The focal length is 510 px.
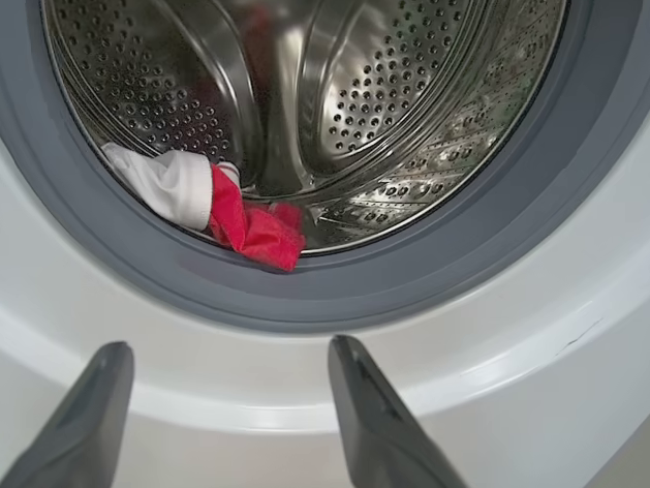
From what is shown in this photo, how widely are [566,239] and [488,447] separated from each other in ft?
0.583

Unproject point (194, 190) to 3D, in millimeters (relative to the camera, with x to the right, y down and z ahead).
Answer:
(-84, -34, 323)

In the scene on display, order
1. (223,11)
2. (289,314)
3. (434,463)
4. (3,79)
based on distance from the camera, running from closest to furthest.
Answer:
(434,463) → (3,79) → (289,314) → (223,11)

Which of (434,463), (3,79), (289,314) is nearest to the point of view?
(434,463)

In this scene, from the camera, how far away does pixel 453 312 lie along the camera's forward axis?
33.5 cm

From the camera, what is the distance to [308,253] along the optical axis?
0.365 meters

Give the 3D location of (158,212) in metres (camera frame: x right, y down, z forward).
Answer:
(-0.106, -0.020, 0.316)

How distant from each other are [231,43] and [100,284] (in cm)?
35.7

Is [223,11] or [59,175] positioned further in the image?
[223,11]

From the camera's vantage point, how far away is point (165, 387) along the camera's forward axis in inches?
12.60

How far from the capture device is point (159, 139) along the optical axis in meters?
0.560

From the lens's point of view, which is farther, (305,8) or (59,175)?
(305,8)

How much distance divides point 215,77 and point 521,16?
0.302 m

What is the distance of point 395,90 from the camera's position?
1.958 feet

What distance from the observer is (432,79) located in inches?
23.31

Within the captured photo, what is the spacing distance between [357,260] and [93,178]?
0.584 feet

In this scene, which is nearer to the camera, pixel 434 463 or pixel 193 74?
pixel 434 463

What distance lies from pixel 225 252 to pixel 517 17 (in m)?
0.369

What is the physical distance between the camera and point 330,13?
1.749 ft

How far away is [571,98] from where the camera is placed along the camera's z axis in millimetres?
298

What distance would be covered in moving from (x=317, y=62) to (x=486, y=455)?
1.342 ft

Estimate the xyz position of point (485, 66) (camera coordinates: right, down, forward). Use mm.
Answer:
(160, -180, 555)

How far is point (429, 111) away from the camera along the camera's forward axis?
0.600 meters
